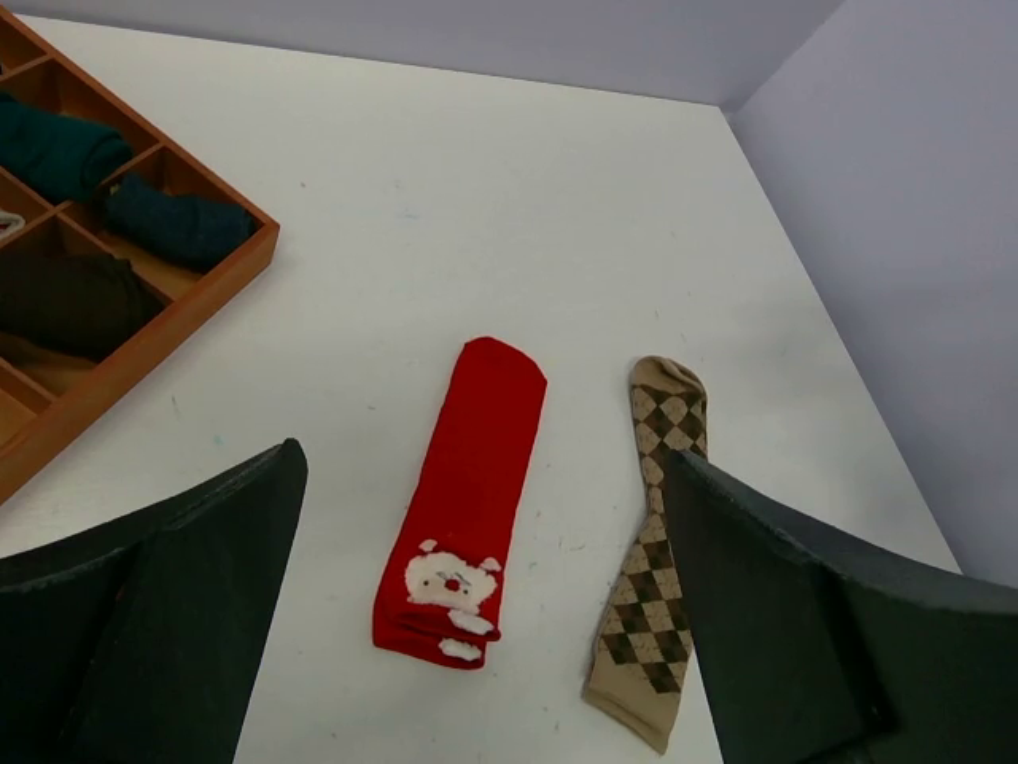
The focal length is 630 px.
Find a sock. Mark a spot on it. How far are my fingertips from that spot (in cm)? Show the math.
Where the fingertips would meet: pixel (481, 460), depth ~ 14.9 cm
Sock: pixel (644, 640), depth ~ 46.6 cm
Forward = object depth - fingertip depth = 46.6 - 14.9 = 31.7 cm
Right of the fingertips ~ 11.0 cm
Down from the fingertips ~ 17.3 cm
Straight-line distance = sqrt(forward**2 + right**2 + down**2) = sqrt(31.7**2 + 11.0**2 + 17.3**2) = 37.8 cm
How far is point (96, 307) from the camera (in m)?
0.34
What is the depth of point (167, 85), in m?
0.48
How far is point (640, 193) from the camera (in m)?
0.69
